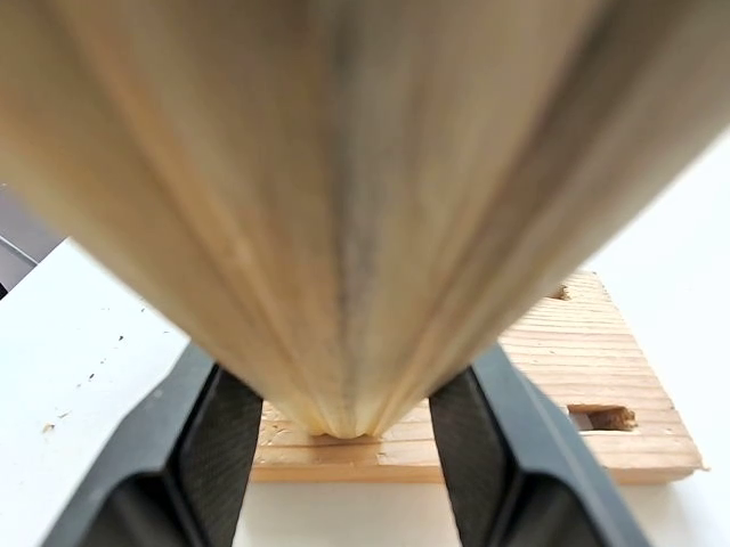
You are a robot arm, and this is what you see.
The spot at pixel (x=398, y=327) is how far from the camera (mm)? 58 millimeters
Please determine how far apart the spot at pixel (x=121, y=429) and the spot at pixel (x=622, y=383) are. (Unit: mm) 163 millimeters
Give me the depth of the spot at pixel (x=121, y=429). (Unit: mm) 59 millimeters
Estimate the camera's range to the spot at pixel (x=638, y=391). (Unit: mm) 134 millimeters
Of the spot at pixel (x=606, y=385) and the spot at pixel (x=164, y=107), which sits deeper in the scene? the spot at pixel (x=606, y=385)
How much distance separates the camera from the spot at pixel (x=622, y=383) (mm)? 135 millimeters
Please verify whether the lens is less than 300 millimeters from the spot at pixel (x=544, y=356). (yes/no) yes
